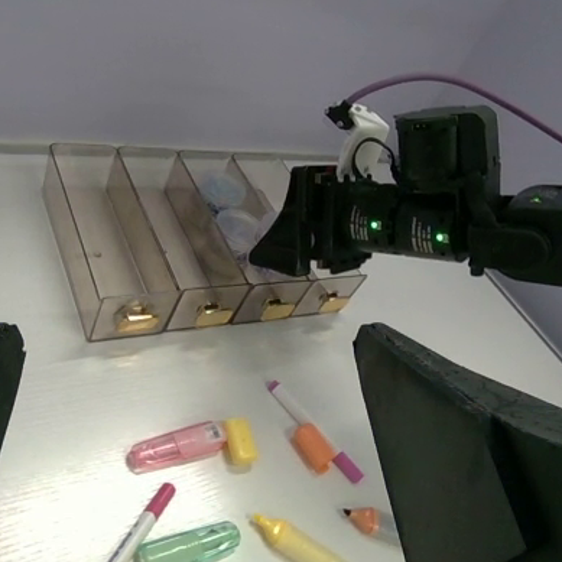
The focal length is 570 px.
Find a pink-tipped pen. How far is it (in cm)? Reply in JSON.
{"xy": [126, 546], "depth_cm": 40.9}
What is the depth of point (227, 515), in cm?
46.0
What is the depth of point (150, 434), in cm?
48.6
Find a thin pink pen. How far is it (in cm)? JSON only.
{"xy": [347, 467], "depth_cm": 52.6}
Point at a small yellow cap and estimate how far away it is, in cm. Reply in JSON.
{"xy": [241, 439], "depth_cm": 49.3}
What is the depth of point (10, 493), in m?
0.41
